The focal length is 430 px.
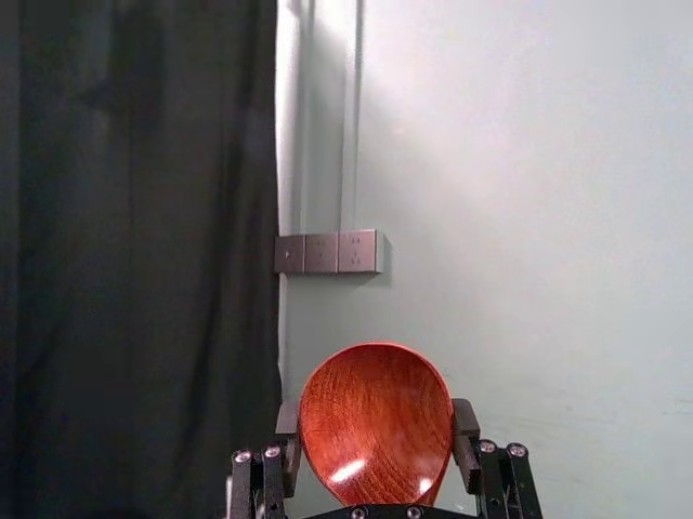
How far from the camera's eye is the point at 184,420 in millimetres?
875

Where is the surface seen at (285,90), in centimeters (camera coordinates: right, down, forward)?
(-14.5, -41.0, 102.0)

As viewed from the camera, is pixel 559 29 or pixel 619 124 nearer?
pixel 619 124

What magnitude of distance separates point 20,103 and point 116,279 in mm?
326

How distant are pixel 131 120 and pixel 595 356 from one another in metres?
0.92

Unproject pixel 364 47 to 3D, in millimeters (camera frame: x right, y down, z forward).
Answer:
(41, -472, 936)

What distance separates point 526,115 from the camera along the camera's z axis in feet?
2.49

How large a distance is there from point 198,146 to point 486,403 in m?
0.76

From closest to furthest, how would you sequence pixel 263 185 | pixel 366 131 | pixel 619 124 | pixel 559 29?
pixel 619 124, pixel 559 29, pixel 366 131, pixel 263 185

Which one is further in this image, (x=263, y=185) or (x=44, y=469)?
(x=263, y=185)

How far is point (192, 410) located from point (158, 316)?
8.48 inches

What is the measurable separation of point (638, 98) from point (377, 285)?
0.55 metres

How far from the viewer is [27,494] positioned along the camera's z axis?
698 mm

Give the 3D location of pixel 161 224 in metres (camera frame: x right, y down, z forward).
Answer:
(-0.364, -0.072, 0.841)

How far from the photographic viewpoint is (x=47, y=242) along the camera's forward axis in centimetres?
71.1

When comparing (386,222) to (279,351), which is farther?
(279,351)

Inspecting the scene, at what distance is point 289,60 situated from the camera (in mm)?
1023

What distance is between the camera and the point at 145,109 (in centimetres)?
82.4

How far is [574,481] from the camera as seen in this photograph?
69.0cm

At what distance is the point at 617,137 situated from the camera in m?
0.69

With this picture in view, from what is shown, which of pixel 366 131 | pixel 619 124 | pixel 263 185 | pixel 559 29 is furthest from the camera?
pixel 263 185

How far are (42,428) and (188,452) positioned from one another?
0.28 m

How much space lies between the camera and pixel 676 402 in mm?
632
